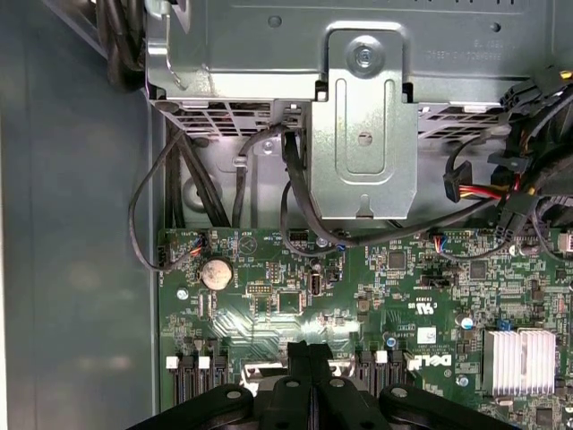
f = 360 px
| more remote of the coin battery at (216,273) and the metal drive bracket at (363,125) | the coin battery |
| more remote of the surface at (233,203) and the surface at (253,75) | the surface at (233,203) |
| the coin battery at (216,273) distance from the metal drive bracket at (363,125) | 0.14m |
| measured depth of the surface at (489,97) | 0.16m |
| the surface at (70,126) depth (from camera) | 0.14m |
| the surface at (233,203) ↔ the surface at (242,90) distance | 0.11m |
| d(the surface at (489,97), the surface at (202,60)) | 0.13m |
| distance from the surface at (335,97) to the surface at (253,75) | 0.04m |
